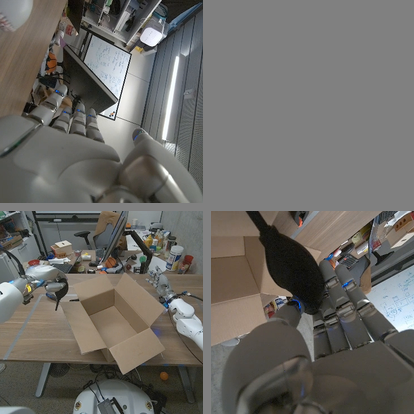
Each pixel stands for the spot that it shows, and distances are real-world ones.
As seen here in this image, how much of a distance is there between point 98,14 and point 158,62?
1.41m

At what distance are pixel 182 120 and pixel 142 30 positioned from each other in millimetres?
1470

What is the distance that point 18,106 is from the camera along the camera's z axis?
1.141 ft

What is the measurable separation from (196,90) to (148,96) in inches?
37.94

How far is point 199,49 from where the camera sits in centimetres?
167.7

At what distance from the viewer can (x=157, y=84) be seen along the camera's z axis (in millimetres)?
2305

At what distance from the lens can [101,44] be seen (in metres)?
2.17

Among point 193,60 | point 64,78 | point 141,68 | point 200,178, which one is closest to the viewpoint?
point 64,78

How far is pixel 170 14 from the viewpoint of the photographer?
2035mm

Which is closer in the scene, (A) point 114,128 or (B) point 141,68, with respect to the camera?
(A) point 114,128

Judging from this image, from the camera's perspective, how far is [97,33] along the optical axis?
2171 millimetres

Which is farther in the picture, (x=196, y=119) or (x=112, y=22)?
(x=112, y=22)

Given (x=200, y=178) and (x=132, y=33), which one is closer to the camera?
(x=200, y=178)

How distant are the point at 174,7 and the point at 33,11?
239.6cm

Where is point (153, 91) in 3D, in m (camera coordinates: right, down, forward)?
(0.987, -0.172, 2.364)

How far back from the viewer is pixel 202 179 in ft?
3.94

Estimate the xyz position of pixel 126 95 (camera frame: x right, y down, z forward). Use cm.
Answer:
(49.1, -10.4, 241.7)

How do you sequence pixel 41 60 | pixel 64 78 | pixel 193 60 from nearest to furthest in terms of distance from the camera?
1. pixel 41 60
2. pixel 64 78
3. pixel 193 60

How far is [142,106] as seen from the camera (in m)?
2.47

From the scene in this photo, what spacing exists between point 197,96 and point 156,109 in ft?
2.25

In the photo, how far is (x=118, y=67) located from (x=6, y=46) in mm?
2075

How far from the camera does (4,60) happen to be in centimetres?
22.8

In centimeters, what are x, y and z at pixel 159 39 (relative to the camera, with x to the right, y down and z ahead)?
(88.3, -86.7, 190.4)
